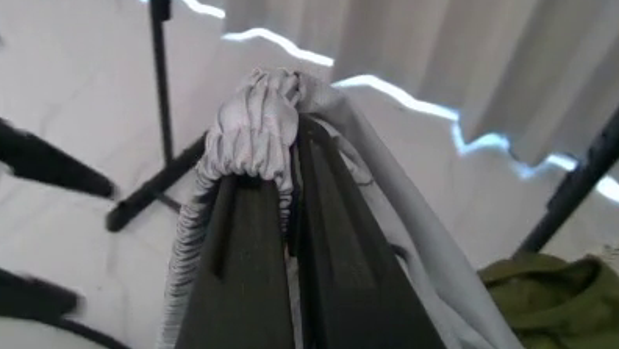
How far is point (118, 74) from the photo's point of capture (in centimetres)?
144.4

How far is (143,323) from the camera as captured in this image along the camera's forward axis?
3.222ft

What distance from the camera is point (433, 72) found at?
1.405 metres

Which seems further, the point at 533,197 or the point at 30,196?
the point at 533,197

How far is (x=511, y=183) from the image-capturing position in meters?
1.367

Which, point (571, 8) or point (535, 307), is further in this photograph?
point (571, 8)

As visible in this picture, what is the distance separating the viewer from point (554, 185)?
1.363 meters

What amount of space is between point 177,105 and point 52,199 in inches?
16.91

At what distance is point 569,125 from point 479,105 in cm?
20.5

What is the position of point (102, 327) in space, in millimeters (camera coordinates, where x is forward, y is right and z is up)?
(960, -405, -301)

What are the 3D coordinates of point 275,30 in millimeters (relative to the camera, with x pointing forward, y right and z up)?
(1598, -109, 458)

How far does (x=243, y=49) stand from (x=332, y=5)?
12.86 inches

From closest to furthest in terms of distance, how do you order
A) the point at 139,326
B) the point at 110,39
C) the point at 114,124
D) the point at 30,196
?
1. the point at 139,326
2. the point at 30,196
3. the point at 114,124
4. the point at 110,39

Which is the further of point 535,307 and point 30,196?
point 30,196

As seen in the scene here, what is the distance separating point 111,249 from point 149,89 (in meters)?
0.533

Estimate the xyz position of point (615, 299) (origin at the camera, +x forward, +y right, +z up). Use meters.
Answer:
(0.529, 0.285, -0.117)

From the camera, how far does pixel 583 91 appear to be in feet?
3.995

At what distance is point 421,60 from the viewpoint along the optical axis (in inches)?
55.05

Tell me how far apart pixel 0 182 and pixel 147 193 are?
1.243ft

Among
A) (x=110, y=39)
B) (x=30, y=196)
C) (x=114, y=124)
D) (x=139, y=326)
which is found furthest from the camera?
(x=110, y=39)

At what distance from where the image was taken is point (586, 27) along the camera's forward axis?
3.793 feet

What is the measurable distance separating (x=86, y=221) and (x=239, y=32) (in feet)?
2.678

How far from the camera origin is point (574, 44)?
1.189 meters
